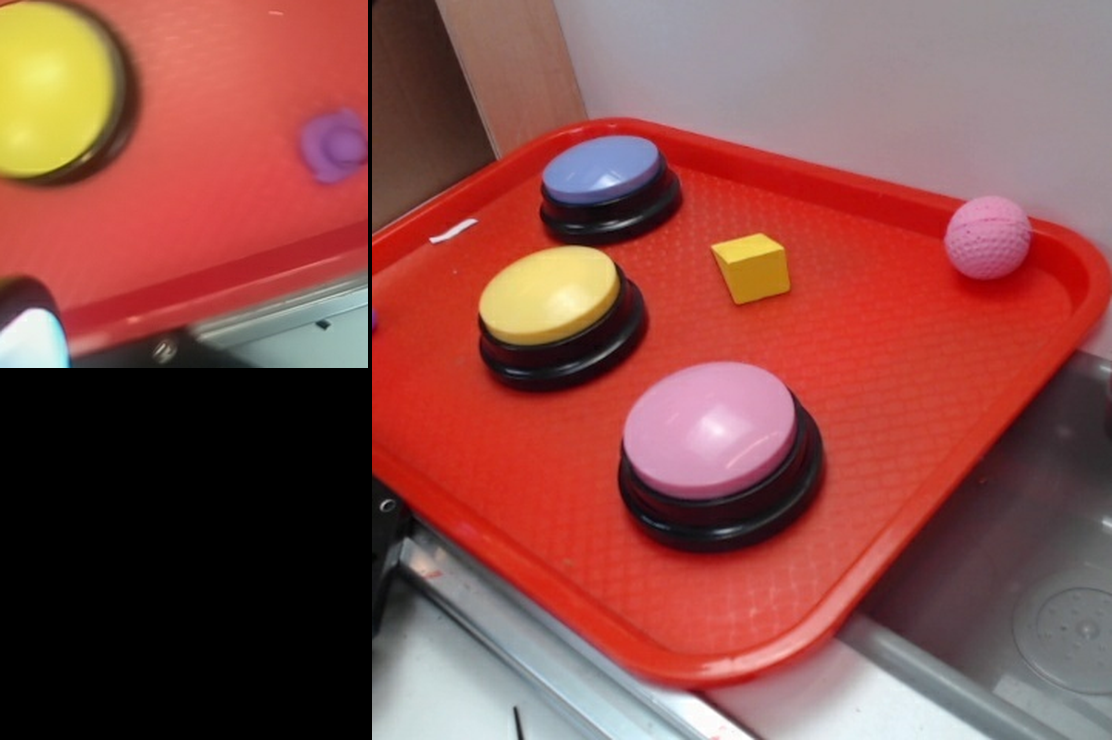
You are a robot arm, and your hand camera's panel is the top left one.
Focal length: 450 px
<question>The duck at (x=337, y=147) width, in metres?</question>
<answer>0.031 m</answer>
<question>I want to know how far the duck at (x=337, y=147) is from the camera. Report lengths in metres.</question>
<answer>0.204 m</answer>
